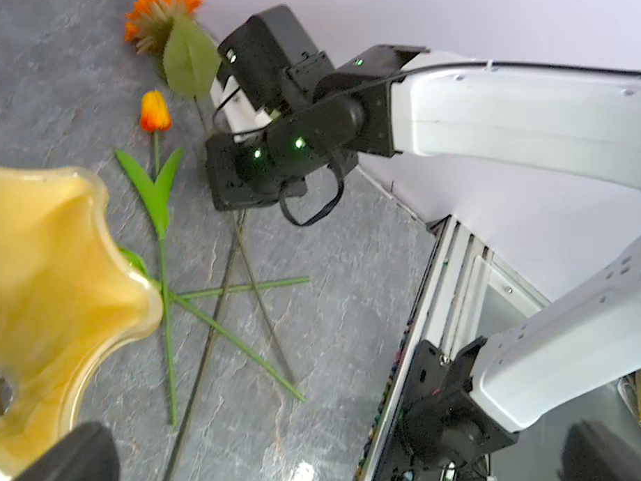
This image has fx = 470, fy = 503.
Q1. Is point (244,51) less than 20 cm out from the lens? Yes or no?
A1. No

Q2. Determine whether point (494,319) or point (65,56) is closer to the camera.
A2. Point (65,56)

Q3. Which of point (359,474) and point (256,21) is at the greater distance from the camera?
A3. Point (359,474)

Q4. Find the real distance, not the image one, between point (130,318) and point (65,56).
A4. 41.8 cm

